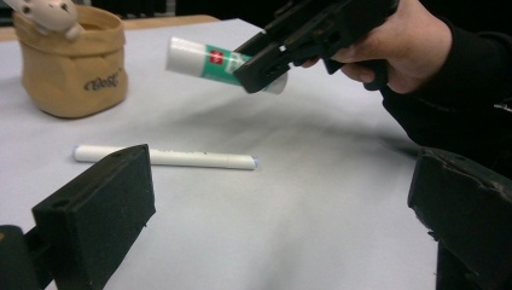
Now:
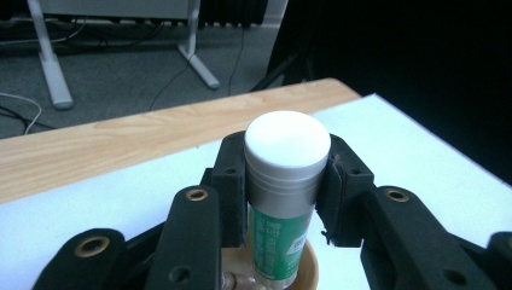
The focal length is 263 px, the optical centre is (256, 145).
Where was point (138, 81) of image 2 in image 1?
hidden
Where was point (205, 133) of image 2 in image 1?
hidden
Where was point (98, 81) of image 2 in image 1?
out of view
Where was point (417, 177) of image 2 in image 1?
hidden
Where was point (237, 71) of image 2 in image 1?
hidden
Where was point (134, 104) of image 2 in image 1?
hidden
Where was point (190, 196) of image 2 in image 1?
on the gripper
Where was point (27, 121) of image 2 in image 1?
out of view
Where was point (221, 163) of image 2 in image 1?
on the gripper
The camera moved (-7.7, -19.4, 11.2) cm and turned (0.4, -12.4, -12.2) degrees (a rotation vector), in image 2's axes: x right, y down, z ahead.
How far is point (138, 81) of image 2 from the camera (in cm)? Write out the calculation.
Match in image 1: hidden, so can't triangulate
Estimated depth: about 138.6 cm
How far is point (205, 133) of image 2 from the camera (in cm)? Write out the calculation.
Match in image 1: hidden, so can't triangulate
Estimated depth: about 34.2 cm
